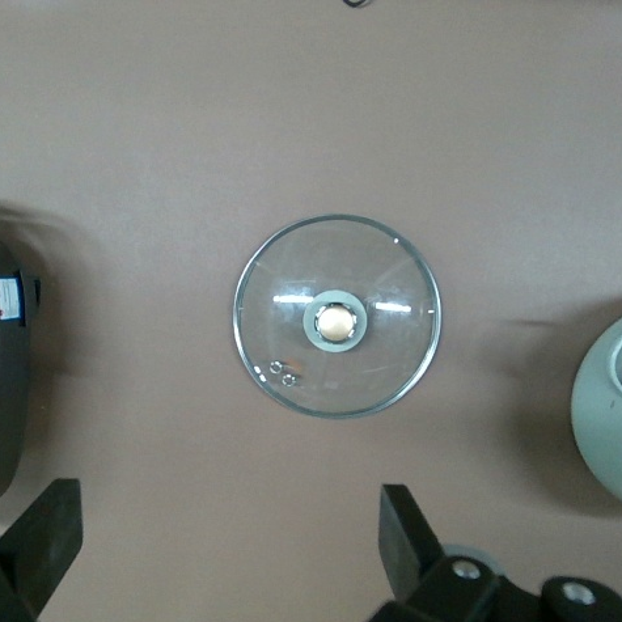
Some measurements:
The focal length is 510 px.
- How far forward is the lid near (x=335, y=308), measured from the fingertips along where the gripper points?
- Roughly 0.384 metres.
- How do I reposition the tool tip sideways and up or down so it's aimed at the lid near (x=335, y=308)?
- Roughly 0.087 metres to the right and 0.041 metres up.
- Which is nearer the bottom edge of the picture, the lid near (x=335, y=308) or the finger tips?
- The finger tips are closer to the bottom edge than the lid near (x=335, y=308).
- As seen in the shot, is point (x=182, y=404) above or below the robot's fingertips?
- In the shot, point (x=182, y=404) is above the robot's fingertips.
